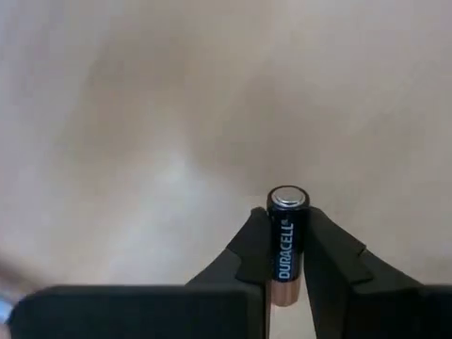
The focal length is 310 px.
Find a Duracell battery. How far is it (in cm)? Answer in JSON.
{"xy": [288, 203], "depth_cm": 8.9}
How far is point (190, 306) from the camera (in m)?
0.04
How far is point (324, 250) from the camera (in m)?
0.08
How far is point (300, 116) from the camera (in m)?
0.12
